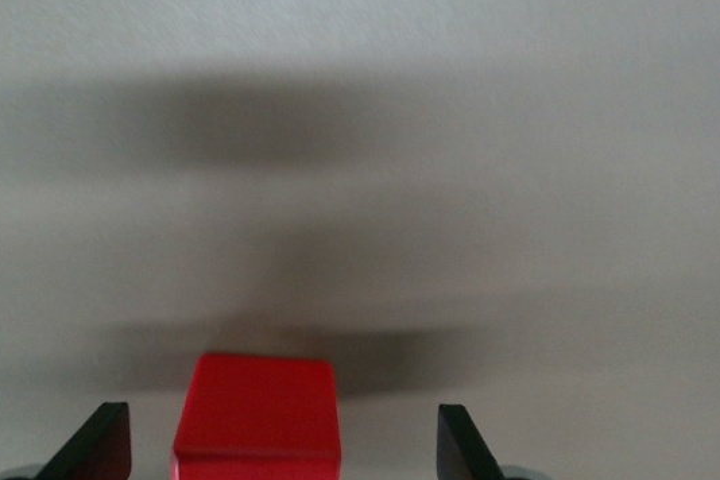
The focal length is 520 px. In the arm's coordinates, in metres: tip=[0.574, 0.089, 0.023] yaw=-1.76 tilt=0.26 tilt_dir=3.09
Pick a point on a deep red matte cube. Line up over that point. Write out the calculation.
Deep red matte cube: pixel (258, 449)
Where the gripper would land: (285, 416)
Gap right in the picture ≈ -0.008 m
Gap up in the picture ≈ -0.002 m
Picture right, in the arm's axes = (cos(yaw), sin(yaw)) = (cos(-1.76), sin(-1.76)) = (-0.188, -0.982)
Picture up, in the arm's axes = (-sin(yaw), cos(yaw)) = (0.982, -0.188)
Move = gap right · picture right + gap up · picture up = -0.008 · (-0.188, -0.982) + (-0.002) · (0.982, -0.188) = (0.000, 0.008) m
Goal = tip + move = (0.574, 0.089) + (0.000, 0.008) = (0.574, 0.097) m
Distance to move = √(0.000² + 0.008²) = 0.008 m
Lined up to begin with (within 0.02 m)? 0.008 < 0.02, so yes
